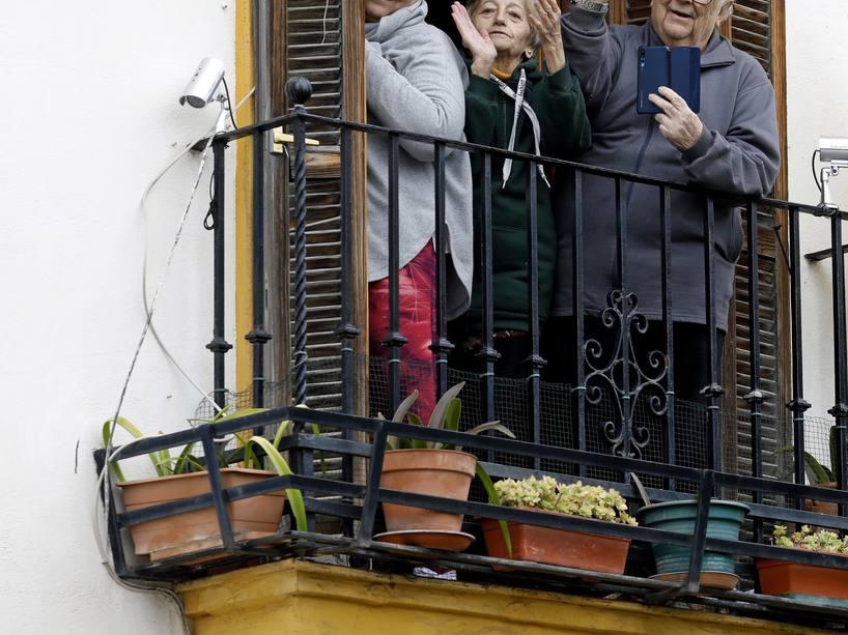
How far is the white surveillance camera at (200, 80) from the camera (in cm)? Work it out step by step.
Edges: (219, 60), (192, 107)
Physical span ≈ 13.3 cm
Apparent span = √((219 - 192)² + (107 - 60)²) = 54 px
Focal length ≈ 5800 px
Distance = focal length × physical span / apparent span = 5800 × 13.3 / 54 = 1428.5 cm
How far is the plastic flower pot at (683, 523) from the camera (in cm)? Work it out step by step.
Edges: (638, 513), (747, 513)
Physical span ≈ 26.7 cm
Apparent span = 747 - 638 = 109 px
Distance = focal length × physical span / apparent span = 5800 × 26.7 / 109 = 1420.7 cm
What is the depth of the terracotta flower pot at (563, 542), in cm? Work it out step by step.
Edges: (482, 536), (627, 556)
Physical span ≈ 34.5 cm
Apparent span = √((627 - 482)² + (556 - 536)²) = 146 px
Distance = focal length × physical span / apparent span = 5800 × 34.5 / 146 = 1370.5 cm
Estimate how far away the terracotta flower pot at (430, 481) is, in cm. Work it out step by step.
Edges: (433, 448), (433, 549)
Physical span ≈ 23.3 cm
Apparent span = 549 - 448 = 101 px
Distance = focal length × physical span / apparent span = 5800 × 23.3 / 101 = 1338.0 cm
